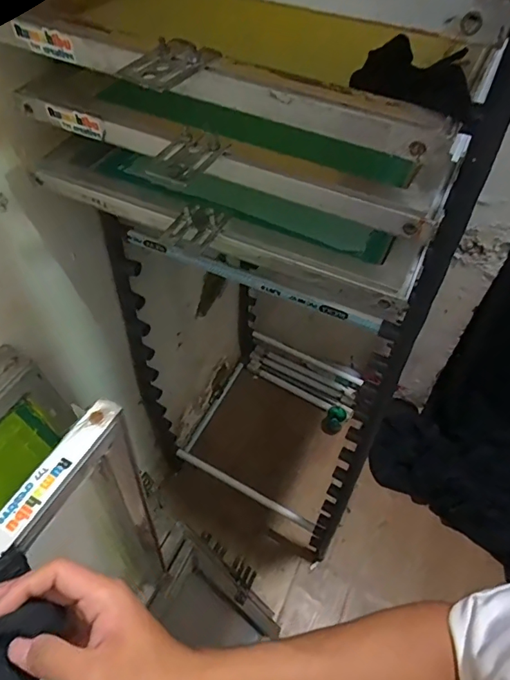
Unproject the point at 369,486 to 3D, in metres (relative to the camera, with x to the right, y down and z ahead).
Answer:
(0.372, 0.474, 1.513)

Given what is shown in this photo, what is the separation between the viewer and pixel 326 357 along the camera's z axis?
163.7 cm

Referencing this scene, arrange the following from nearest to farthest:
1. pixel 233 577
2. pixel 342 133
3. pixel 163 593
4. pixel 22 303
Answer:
pixel 342 133 < pixel 22 303 < pixel 163 593 < pixel 233 577

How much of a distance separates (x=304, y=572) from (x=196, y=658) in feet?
3.767

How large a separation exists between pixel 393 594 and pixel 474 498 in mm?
371

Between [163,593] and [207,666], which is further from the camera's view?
[163,593]

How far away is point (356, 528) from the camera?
144.1 cm

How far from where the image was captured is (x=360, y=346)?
154.0cm

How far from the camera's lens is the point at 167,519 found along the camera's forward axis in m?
1.012

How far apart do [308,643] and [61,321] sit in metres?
0.638

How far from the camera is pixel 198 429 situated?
1.592m

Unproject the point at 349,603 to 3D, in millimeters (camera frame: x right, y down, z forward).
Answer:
(273, 755, 1342)

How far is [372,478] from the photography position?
152.7 centimetres

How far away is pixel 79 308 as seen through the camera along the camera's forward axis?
0.822 m

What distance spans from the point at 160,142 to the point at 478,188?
31.9 cm

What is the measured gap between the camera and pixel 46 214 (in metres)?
0.680

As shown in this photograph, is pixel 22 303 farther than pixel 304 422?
No

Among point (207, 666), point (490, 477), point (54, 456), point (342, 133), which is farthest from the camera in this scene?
point (490, 477)

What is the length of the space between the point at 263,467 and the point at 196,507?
26.8 cm

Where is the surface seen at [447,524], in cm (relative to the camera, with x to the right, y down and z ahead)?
(60.0, 57.4, 145.6)

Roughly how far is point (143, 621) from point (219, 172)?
378mm

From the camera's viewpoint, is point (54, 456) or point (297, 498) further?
point (297, 498)

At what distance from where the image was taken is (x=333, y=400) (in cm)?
166.2
